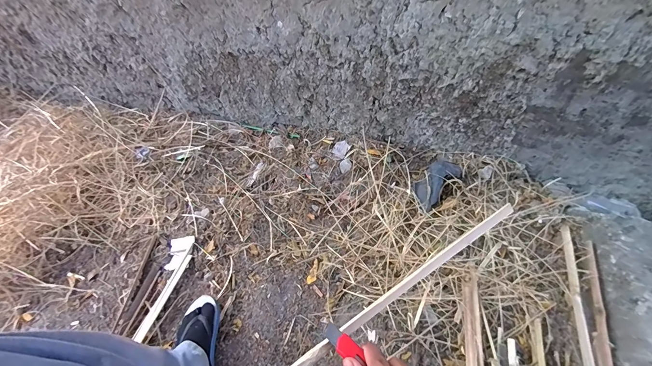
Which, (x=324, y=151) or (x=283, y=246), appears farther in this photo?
(x=324, y=151)

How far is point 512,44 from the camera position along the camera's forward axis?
29.61 inches

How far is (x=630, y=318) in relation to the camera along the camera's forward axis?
26.82 inches

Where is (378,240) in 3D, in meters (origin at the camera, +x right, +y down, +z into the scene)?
(0.162, 0.177, 0.909)

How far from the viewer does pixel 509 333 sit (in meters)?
0.76

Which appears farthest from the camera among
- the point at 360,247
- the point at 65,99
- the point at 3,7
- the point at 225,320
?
the point at 65,99

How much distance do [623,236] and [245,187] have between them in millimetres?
1119

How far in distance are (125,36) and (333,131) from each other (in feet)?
2.61

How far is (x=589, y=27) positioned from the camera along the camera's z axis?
2.311 ft

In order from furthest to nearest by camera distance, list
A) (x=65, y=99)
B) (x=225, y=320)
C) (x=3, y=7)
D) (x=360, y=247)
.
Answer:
1. (x=65, y=99)
2. (x=3, y=7)
3. (x=360, y=247)
4. (x=225, y=320)

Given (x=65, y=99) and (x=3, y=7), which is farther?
(x=65, y=99)

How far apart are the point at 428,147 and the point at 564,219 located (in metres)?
0.45

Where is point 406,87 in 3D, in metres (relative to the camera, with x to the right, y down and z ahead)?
(0.246, -0.291, 0.902)

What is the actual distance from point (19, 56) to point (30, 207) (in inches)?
31.38

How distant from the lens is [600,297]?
28.25 inches

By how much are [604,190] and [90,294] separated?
5.520ft

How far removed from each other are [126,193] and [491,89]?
1.21m

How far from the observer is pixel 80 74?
1215 mm

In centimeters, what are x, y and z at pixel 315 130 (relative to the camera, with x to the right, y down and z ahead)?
(-4.1, -20.0, 112.0)

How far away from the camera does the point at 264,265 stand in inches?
34.29

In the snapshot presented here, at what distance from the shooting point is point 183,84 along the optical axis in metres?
1.11

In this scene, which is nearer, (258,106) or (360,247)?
(360,247)

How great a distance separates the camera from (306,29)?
2.835 feet
